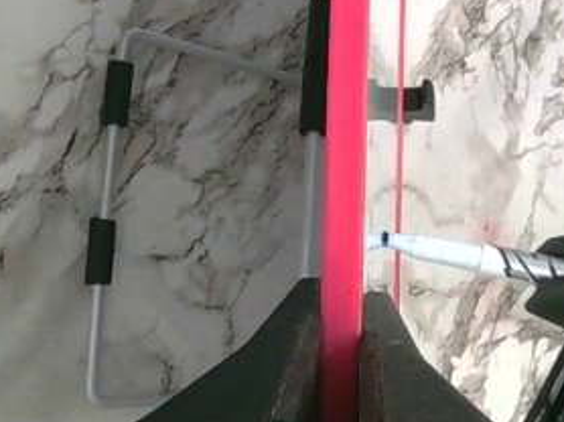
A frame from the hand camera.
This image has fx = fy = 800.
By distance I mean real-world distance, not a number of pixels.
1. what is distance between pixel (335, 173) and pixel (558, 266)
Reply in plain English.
Straight-line distance, pixel (335, 173) to pixel (558, 266): 14.0 cm.
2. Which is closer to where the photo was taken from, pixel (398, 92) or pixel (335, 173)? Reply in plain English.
Of pixel (398, 92) and pixel (335, 173), nearest the camera position is pixel (335, 173).
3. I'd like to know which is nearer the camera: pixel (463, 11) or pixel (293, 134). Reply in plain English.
Of pixel (463, 11) and pixel (293, 134), the one in front from the camera's view is pixel (293, 134).
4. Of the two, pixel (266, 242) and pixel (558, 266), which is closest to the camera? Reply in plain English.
Looking at pixel (266, 242) and pixel (558, 266), what sits nearer the lens is pixel (558, 266).
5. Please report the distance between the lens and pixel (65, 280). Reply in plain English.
In camera coordinates, pixel (65, 280) has a depth of 32.0 cm.
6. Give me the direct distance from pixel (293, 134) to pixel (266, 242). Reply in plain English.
The real-world distance between pixel (293, 134) and pixel (266, 242) is approximately 5.4 cm.
